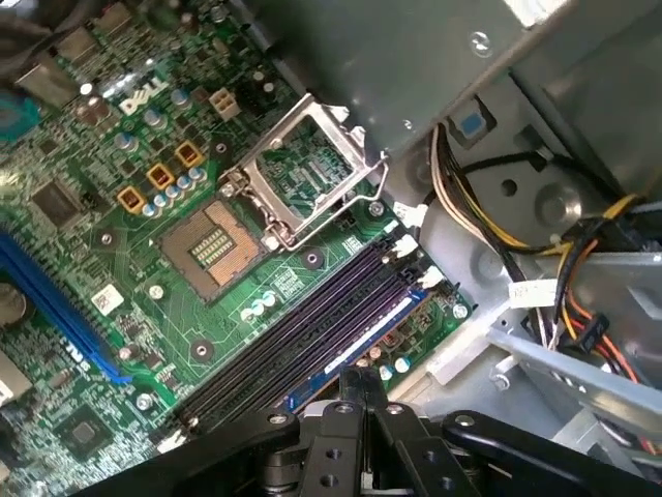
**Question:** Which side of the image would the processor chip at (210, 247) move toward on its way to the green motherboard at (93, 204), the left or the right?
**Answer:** left

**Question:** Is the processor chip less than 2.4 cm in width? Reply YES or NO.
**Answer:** NO

